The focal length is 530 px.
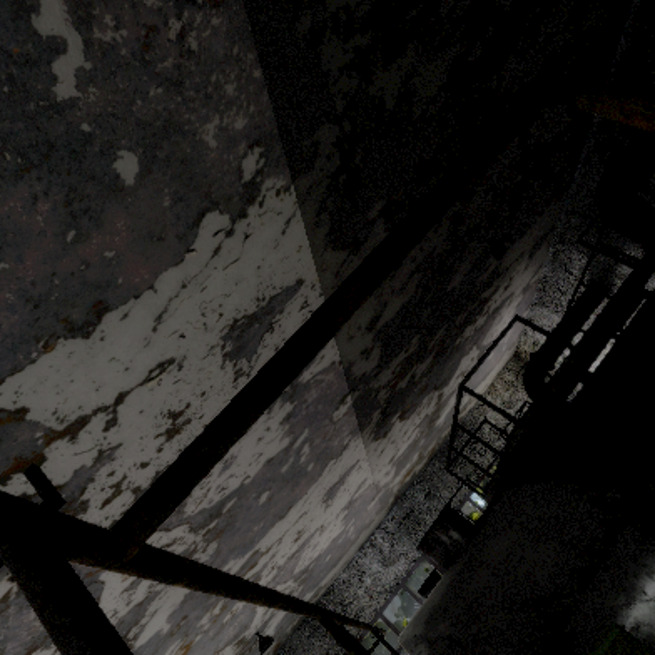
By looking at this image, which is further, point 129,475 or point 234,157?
point 129,475

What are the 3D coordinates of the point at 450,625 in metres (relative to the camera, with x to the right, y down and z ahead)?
(1.27, 3.18, 5.94)

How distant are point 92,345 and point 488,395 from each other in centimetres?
2084

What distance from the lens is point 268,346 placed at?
7.01m

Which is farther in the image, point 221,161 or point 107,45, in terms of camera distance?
point 221,161

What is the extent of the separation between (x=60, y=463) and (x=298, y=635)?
17782 mm

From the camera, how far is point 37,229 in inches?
140

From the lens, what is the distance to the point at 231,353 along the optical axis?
6397 millimetres

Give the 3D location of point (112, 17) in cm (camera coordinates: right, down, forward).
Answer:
(-137, -196, 322)

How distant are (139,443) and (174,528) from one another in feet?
8.11

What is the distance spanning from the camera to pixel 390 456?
53.3 feet

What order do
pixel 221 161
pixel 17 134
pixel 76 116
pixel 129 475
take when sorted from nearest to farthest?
pixel 17 134 < pixel 76 116 < pixel 221 161 < pixel 129 475

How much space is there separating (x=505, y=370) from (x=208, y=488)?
18.4m

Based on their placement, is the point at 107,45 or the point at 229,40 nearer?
the point at 107,45

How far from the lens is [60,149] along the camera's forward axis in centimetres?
339

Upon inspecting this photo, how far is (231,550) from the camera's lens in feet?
33.1

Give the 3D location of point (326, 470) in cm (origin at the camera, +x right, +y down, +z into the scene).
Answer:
(-9, 318, 1203)

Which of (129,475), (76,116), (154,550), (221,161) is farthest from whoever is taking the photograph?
(129,475)

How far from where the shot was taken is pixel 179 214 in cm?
455

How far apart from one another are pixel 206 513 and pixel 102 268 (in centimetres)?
536

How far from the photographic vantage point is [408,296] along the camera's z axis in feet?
33.2

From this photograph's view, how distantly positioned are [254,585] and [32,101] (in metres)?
3.40

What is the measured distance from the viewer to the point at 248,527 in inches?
398
